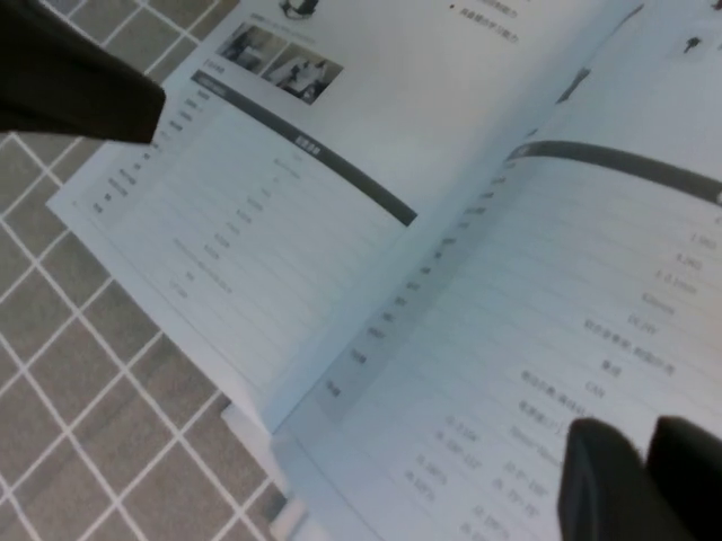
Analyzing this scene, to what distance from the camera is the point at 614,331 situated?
0.225 meters

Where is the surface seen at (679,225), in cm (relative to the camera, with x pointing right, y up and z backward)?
(10.8, 2.0, -23.2)

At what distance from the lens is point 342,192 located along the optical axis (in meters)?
0.331

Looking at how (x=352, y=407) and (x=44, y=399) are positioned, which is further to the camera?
(x=44, y=399)

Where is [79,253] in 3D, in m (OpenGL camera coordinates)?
(-0.154, 0.018, -0.379)

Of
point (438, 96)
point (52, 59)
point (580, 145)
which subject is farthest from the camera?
point (438, 96)

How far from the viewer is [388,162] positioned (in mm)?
329

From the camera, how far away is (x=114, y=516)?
0.312 m

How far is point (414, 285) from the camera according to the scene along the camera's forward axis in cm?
28.4

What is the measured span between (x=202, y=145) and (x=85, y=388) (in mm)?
141

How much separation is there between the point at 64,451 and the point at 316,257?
0.505 ft

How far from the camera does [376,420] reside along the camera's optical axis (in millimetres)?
252

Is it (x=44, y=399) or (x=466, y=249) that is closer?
(x=466, y=249)

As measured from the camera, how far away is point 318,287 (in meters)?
0.316

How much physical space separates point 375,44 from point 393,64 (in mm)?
18

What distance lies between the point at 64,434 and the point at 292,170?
17.1cm

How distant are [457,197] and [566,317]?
95 millimetres

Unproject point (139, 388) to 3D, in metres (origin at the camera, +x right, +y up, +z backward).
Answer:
(-0.107, -0.050, -0.334)

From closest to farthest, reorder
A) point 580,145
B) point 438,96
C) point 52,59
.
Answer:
point 52,59 < point 580,145 < point 438,96

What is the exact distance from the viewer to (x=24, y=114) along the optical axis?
0.231 meters

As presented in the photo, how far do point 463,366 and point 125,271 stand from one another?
0.666ft

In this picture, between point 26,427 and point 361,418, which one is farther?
point 26,427

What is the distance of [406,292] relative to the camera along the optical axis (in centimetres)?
28.5
